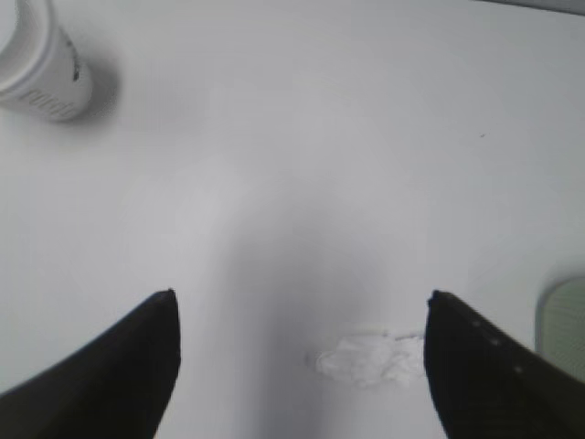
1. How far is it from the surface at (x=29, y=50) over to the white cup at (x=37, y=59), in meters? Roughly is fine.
0.01 meters
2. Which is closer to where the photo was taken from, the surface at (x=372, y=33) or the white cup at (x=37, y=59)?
the white cup at (x=37, y=59)
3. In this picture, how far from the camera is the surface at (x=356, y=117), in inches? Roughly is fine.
15 inches
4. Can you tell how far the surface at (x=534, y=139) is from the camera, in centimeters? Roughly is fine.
38 centimeters
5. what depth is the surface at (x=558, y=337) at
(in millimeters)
329 millimeters
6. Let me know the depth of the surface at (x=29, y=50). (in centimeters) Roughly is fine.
24 centimeters
